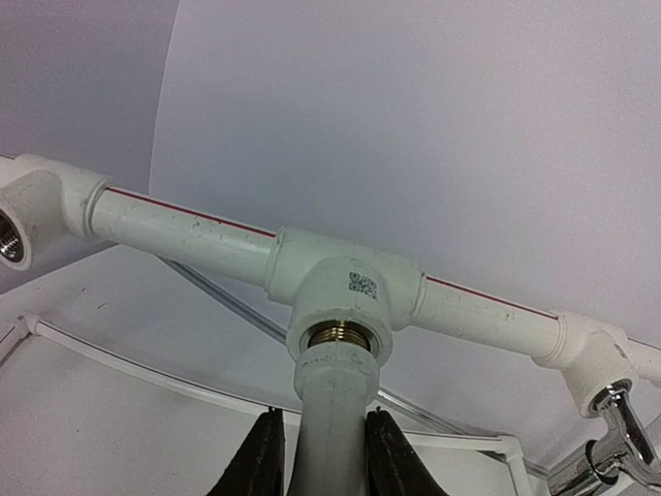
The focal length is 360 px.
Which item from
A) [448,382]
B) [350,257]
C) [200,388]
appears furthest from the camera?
[448,382]

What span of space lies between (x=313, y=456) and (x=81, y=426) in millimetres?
485

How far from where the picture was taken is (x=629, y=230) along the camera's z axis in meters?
0.368

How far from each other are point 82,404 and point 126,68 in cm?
61.8

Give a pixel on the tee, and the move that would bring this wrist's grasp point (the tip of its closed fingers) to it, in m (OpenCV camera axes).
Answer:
(351, 279), offset (0.008, -0.040, 0.038)

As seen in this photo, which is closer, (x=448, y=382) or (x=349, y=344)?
(x=349, y=344)

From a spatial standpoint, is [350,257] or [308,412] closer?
[308,412]

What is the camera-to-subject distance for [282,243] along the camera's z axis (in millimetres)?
148

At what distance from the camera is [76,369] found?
17.66 inches

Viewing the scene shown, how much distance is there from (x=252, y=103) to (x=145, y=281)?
423mm

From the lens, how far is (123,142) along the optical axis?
66.8cm

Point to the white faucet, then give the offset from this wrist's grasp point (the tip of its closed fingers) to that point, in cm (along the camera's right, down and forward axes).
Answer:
(331, 380), offset (0.0, -1.3, 0.5)

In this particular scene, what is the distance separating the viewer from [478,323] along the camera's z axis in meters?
0.152

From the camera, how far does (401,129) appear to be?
1.600ft

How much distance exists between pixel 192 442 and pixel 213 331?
240mm

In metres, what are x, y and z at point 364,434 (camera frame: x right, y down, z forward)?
(0.011, 0.051, 0.088)

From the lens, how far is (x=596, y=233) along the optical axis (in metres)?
0.394

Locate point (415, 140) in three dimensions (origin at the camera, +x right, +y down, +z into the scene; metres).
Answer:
(0.133, -0.156, 0.483)

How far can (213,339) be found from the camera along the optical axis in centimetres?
61.3
